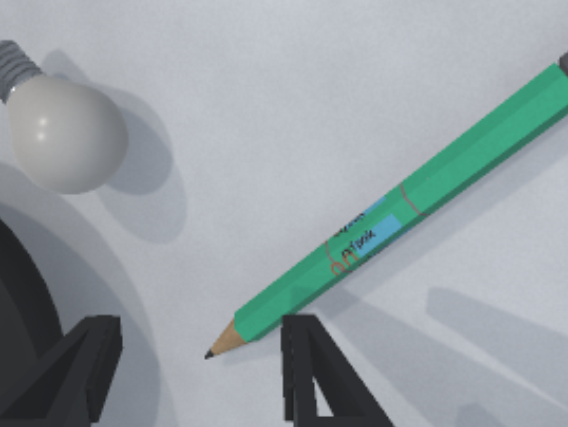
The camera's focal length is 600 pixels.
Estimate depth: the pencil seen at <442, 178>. Approx. 11.9 centimeters.
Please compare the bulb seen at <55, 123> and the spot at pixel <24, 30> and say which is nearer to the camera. The bulb seen at <55, 123>.
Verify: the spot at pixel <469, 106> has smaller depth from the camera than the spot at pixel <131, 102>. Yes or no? Yes.
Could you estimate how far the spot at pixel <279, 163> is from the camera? Approx. 13.9 centimeters.
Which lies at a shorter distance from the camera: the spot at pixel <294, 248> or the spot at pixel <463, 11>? The spot at pixel <463, 11>.
